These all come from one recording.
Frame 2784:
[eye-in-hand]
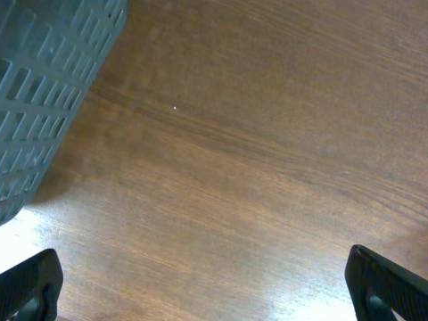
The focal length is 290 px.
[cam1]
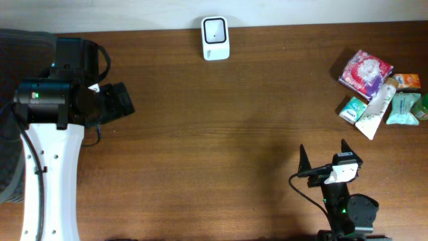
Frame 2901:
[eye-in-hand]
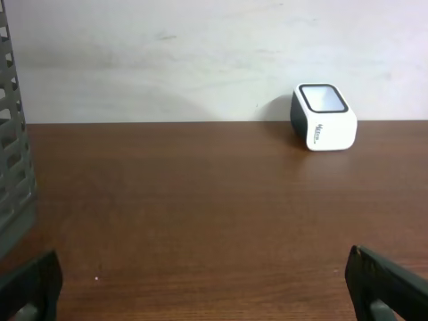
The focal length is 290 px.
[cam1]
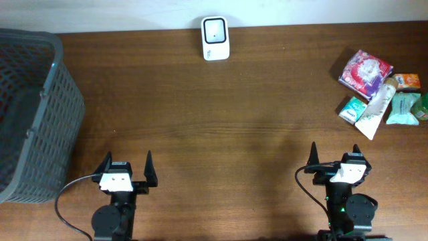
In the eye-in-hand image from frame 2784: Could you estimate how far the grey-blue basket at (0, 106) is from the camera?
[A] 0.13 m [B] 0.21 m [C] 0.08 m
B
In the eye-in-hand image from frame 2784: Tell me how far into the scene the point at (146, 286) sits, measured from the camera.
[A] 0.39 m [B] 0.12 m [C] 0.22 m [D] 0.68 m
A
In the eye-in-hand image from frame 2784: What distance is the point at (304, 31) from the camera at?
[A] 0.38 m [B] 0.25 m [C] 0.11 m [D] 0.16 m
A
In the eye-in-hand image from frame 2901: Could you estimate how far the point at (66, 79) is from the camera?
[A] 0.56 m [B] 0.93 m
A
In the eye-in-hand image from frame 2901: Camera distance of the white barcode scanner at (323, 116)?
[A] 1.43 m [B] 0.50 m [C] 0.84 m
B
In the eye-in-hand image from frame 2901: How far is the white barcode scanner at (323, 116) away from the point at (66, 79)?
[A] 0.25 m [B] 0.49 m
B
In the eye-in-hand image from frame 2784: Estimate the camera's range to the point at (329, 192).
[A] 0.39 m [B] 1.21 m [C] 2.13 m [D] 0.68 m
A
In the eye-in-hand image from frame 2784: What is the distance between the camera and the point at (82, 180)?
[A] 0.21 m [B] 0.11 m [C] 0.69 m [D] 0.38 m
D
